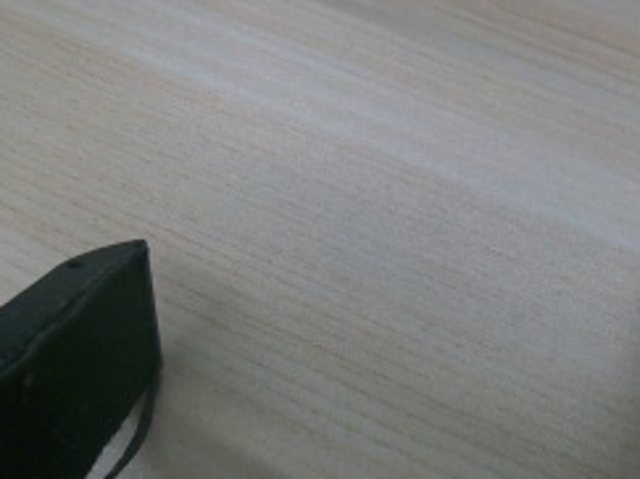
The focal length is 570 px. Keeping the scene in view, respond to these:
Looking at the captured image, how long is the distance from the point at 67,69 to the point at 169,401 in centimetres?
8.0

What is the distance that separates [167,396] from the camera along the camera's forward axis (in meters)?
0.099

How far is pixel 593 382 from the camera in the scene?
9.2cm

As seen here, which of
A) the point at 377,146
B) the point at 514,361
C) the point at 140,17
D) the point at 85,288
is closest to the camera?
the point at 85,288

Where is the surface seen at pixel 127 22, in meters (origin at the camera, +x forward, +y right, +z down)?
(0.137, -0.044, -0.051)

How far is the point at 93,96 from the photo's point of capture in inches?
5.06

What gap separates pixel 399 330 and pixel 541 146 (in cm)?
4.9

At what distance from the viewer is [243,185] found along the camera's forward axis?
0.115m

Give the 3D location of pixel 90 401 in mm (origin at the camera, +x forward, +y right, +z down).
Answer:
(73, -27, 19)

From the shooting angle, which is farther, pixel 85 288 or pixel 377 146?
pixel 377 146

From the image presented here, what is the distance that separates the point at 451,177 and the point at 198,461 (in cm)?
6.8

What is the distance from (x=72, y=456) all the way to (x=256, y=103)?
3.07 inches

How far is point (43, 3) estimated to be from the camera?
14.3 cm

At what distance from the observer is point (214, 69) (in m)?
0.129

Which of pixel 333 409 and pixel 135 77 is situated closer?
pixel 333 409

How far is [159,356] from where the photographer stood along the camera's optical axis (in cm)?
10.0

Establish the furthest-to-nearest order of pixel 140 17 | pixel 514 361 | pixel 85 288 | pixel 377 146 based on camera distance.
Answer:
pixel 140 17, pixel 377 146, pixel 514 361, pixel 85 288

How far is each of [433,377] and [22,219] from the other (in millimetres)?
84

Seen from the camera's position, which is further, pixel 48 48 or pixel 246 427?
pixel 48 48

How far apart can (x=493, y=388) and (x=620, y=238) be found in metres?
0.038

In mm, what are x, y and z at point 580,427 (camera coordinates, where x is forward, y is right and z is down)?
(89, 42, 31)

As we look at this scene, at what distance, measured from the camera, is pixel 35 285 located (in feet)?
0.240

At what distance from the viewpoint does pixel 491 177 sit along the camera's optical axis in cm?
11.1
